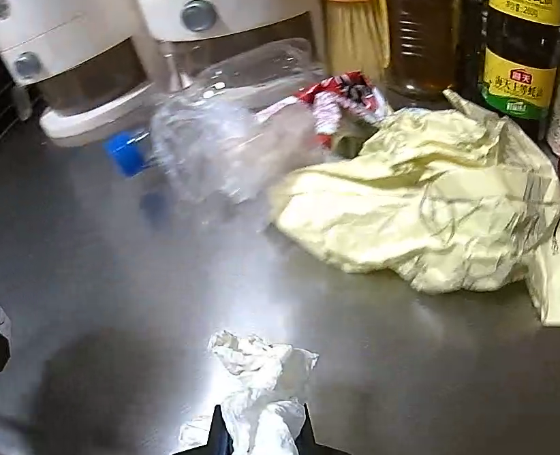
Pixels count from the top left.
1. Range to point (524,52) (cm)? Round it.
Approximately 21 cm.
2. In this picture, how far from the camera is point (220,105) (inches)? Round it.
It's roughly 10 in from the lens.
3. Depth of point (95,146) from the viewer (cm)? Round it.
Point (95,146) sits about 36 cm away.
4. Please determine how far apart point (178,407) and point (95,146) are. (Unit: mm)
277 mm or so.
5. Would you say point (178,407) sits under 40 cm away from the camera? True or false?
True
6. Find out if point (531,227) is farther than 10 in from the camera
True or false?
False
